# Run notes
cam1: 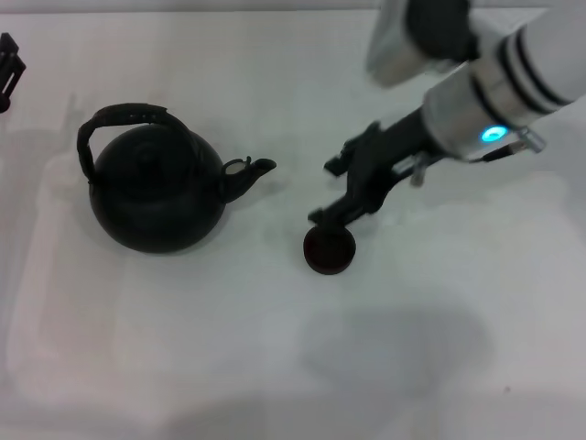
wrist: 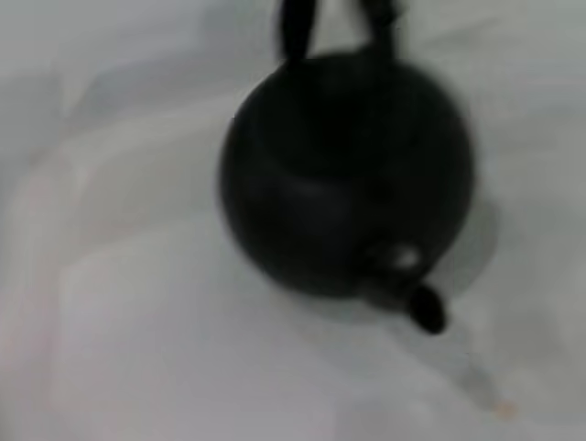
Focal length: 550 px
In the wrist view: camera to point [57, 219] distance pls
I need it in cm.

Roughly 34.1 centimetres.

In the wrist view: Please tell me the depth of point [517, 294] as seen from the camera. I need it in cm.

Roughly 28.2 centimetres.

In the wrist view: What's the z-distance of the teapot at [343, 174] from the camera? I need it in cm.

Roughly 23.4 centimetres.

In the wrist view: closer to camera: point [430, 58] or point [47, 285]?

Point [47, 285].

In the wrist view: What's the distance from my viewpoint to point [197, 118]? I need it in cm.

Roughly 37.5 centimetres.

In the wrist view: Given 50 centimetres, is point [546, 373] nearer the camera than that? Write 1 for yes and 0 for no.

1

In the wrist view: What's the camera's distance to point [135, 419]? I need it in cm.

Roughly 27.0 centimetres.

